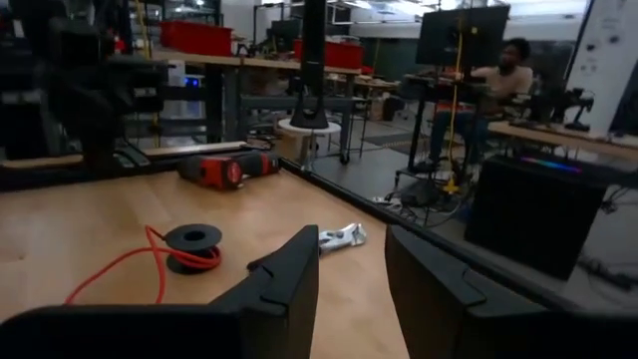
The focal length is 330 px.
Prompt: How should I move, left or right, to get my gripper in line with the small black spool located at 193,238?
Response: left

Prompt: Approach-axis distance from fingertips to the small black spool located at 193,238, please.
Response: 10.5 in

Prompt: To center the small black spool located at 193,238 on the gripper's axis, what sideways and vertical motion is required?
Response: left: 6.9 in / down: 6.3 in

